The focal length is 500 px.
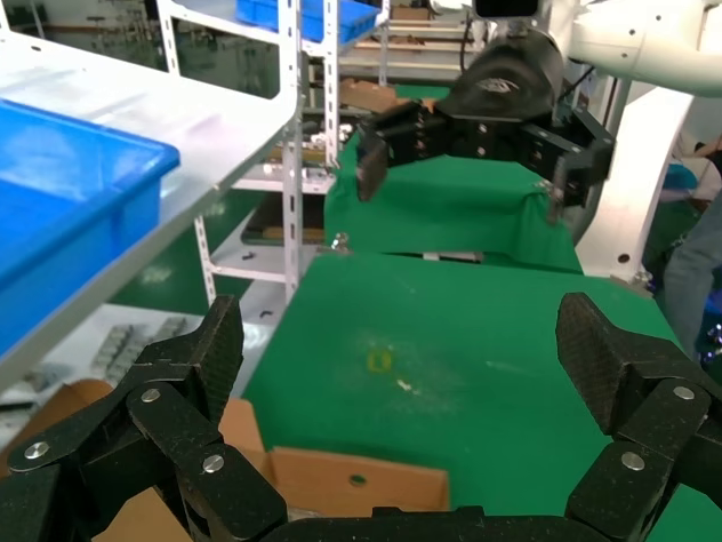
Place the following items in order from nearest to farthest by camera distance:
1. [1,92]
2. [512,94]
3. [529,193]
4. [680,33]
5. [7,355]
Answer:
[7,355] → [512,94] → [680,33] → [1,92] → [529,193]

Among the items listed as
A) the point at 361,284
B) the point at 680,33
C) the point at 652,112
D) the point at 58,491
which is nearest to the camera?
the point at 58,491

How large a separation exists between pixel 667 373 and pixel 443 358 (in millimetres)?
588

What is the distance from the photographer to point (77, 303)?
315 mm

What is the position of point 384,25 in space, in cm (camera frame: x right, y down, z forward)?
(9.1, -96.5, 195.8)

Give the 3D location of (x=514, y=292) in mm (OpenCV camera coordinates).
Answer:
(256, 35, 828)

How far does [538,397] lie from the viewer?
0.635 m

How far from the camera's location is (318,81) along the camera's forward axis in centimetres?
252.9

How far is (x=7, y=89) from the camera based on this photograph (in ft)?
2.028

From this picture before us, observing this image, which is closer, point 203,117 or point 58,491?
point 58,491

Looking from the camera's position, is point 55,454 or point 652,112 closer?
point 55,454

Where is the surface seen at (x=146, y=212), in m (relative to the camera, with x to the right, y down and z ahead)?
(-0.167, -0.046, 0.388)

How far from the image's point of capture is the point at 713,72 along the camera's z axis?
518 mm

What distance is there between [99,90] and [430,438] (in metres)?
0.622

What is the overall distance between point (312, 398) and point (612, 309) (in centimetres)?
50.7

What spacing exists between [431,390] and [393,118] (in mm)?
410

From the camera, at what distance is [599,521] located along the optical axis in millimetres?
71

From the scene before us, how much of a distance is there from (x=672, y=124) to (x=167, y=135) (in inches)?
66.89

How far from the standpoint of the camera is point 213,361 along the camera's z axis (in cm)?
12.5

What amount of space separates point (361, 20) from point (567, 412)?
1.313 m

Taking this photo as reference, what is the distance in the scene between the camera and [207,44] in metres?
5.435

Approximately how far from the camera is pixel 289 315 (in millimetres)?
762

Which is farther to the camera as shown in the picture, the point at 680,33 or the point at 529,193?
the point at 529,193
